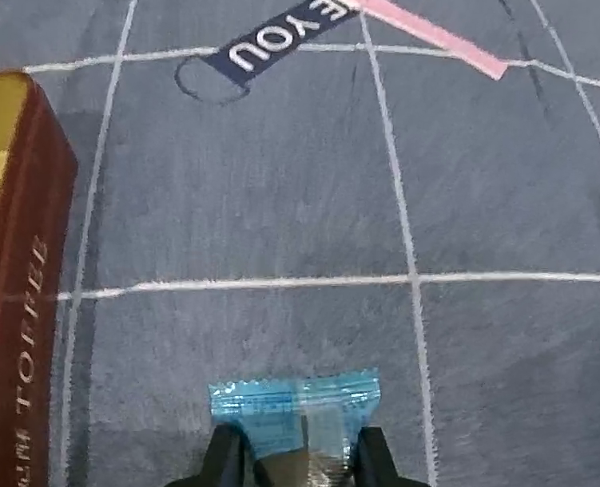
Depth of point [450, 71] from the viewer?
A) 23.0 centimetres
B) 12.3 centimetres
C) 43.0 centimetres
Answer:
A
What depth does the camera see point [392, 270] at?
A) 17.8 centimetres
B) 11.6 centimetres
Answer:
A
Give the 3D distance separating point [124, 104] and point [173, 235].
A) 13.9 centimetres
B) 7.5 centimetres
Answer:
B
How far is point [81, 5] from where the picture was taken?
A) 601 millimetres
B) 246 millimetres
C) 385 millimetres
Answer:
B
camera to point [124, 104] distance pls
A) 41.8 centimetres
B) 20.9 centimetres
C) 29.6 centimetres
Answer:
B
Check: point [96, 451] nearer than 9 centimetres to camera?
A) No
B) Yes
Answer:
A
